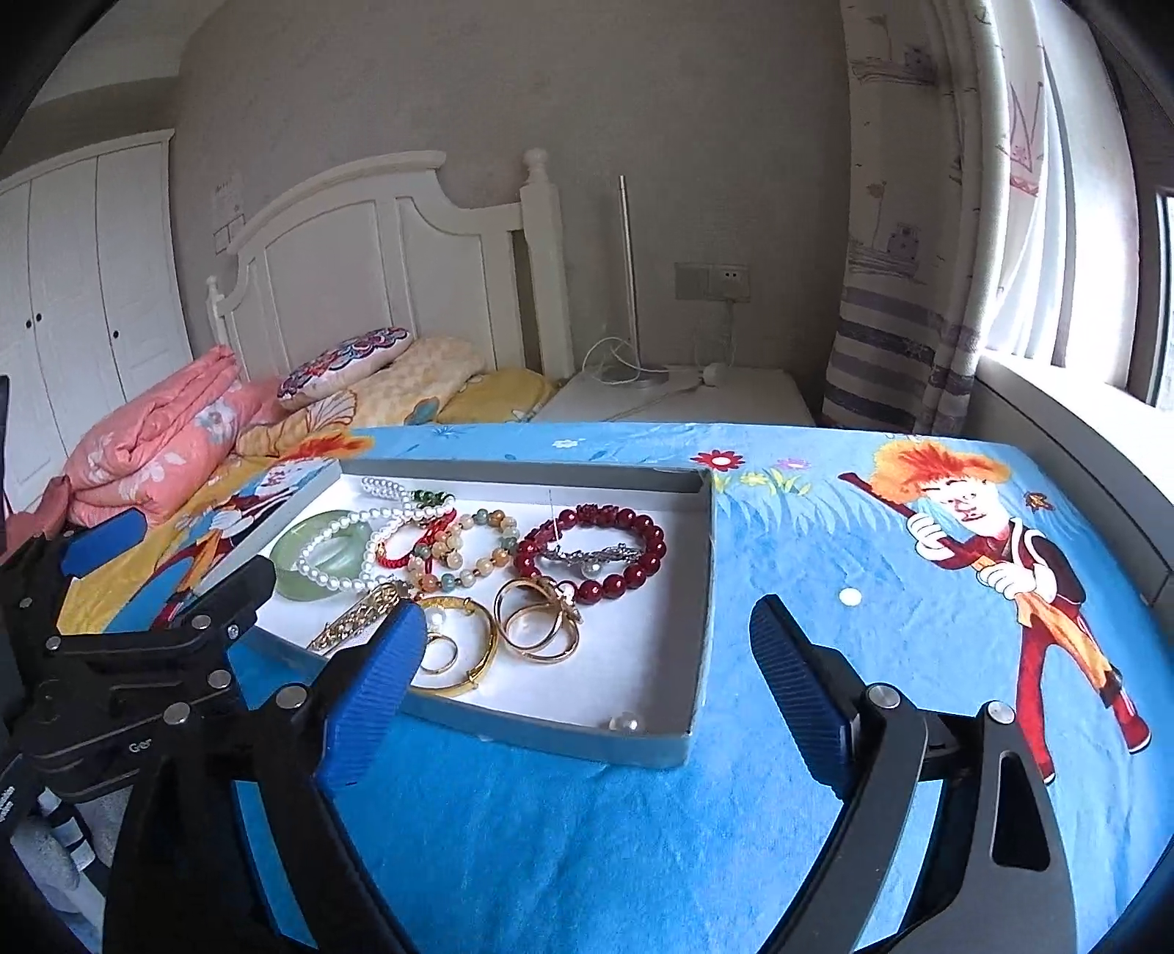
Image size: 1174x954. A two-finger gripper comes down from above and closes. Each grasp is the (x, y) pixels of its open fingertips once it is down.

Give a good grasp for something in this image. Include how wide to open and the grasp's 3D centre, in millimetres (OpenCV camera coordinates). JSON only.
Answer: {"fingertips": [[635, 712], [750, 744]], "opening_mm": 47, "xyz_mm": [38, 91, 150]}

